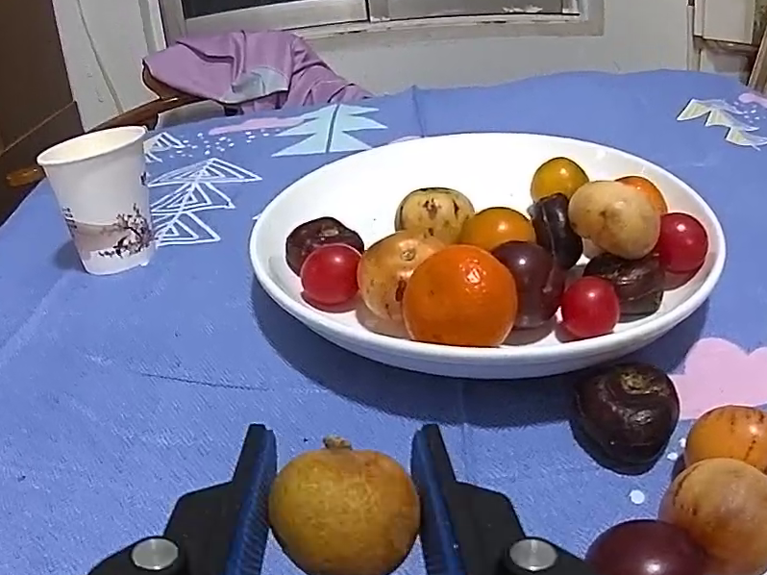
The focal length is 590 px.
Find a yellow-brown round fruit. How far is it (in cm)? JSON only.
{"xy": [344, 519], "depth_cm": 9.7}
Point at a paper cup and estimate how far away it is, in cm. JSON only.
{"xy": [99, 198], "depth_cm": 34.2}
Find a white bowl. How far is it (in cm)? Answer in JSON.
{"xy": [274, 279], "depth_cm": 28.3}
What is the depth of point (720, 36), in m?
1.291
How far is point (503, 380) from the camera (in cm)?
24.9
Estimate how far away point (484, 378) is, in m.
0.227
